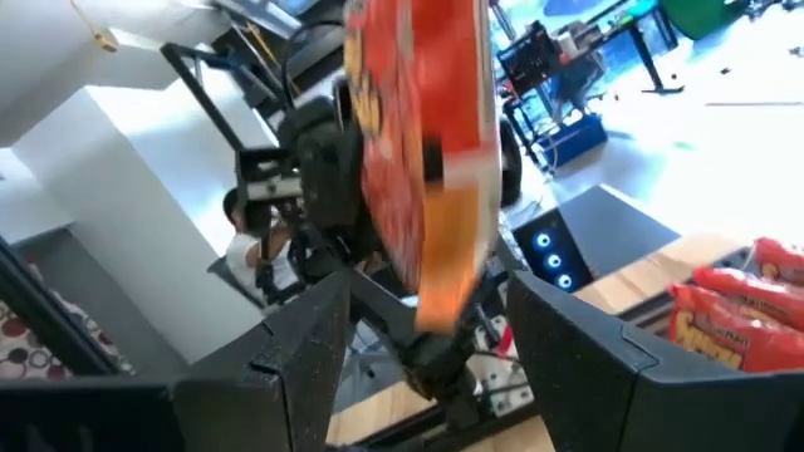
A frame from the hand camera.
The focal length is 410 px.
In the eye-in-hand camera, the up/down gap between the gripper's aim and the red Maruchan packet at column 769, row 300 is 106 millimeters down.
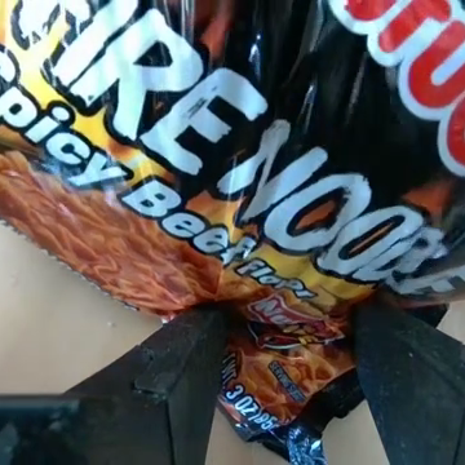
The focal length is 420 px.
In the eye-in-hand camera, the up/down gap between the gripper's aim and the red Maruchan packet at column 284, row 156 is 45 millimeters up.
